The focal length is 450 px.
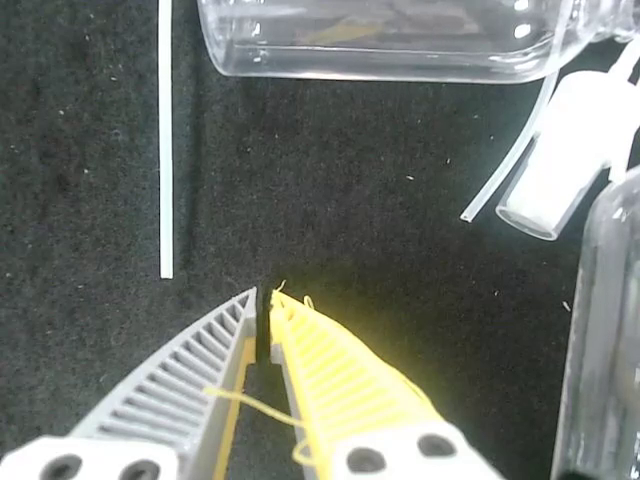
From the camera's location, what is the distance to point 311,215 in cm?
14.1

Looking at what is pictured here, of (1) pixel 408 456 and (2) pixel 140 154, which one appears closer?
(1) pixel 408 456

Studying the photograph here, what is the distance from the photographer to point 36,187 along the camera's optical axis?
147 mm

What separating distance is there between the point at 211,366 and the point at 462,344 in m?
0.08

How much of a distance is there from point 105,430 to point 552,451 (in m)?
0.12

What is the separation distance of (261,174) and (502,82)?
0.08 meters

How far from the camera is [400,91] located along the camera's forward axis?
0.14 m

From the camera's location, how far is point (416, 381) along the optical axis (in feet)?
0.45

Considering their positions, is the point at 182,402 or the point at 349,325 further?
the point at 349,325

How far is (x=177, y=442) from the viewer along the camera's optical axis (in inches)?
3.12

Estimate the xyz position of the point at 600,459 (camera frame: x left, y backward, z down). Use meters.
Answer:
(-0.084, -0.129, 0.064)

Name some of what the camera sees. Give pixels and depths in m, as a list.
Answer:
- loose white tube (164,140): 0.145 m

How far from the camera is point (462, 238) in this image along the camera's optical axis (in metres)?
0.14

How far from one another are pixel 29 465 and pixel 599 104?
156 mm

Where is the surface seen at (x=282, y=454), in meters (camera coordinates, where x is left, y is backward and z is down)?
(0.008, -0.145, 0.069)

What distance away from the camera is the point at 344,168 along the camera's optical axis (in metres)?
0.14

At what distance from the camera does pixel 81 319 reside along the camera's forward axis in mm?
146
